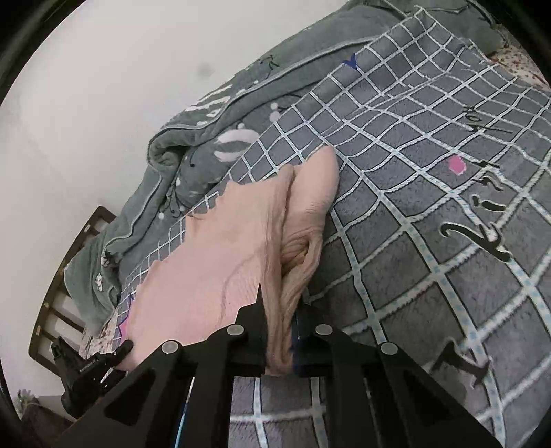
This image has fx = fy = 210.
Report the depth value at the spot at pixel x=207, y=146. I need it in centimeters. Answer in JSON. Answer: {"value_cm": 39.8}
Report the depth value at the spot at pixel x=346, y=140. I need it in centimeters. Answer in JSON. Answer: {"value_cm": 23.0}
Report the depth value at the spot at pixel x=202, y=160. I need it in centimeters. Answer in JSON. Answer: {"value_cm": 40.3}
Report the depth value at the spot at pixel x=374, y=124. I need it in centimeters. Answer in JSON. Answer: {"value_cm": 20.6}
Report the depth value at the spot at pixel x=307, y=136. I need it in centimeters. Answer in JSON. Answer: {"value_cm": 30.4}
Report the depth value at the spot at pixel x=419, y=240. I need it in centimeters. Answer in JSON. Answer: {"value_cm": 10.3}
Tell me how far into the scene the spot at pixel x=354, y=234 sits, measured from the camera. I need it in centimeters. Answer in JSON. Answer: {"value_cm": 14.9}
